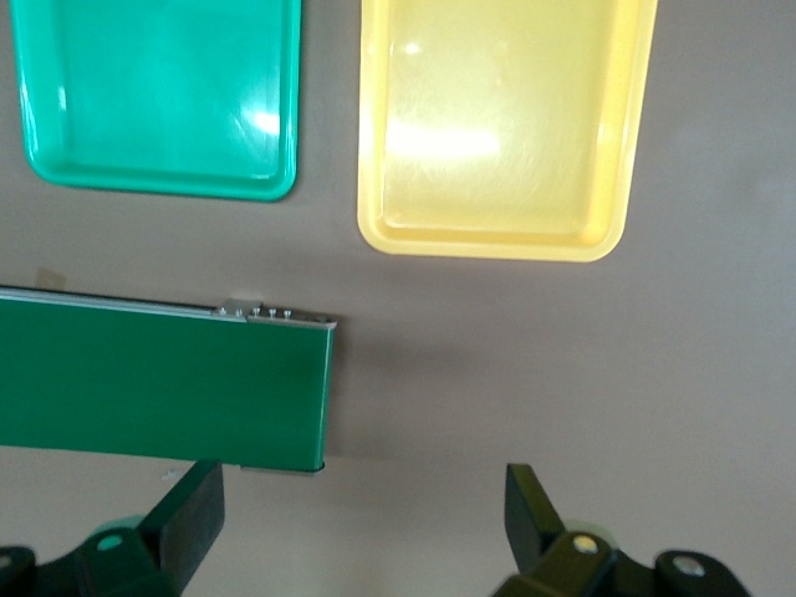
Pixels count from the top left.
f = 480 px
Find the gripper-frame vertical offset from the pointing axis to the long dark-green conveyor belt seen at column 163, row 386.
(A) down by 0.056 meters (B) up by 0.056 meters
(A) down by 0.056 meters
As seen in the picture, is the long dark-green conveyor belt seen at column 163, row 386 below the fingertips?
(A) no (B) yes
(A) no
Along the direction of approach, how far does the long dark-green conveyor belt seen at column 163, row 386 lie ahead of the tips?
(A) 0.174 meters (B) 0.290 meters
(B) 0.290 meters
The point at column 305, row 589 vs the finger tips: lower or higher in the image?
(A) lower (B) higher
(A) lower
